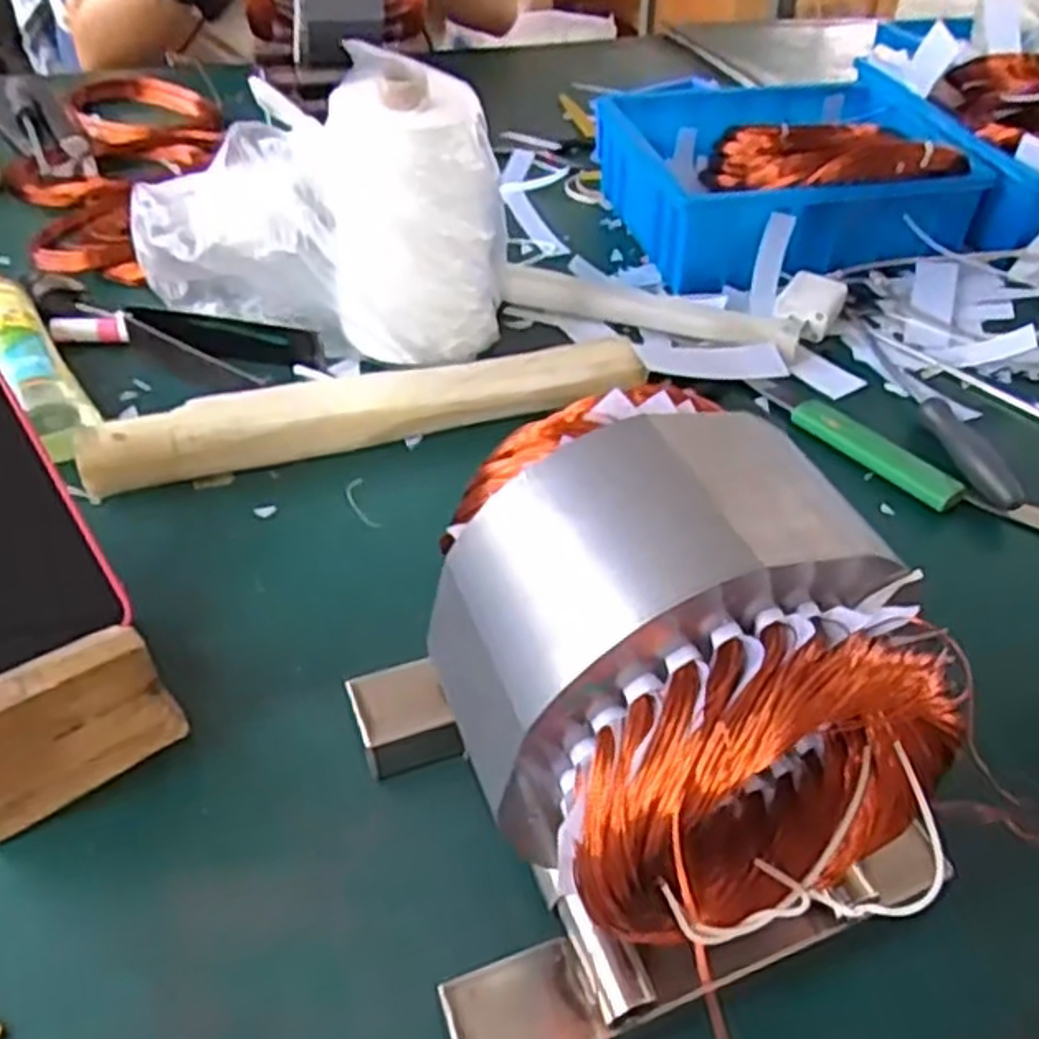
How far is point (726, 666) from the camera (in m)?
0.25
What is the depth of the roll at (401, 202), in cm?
60.0
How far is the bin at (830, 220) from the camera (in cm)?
78.5
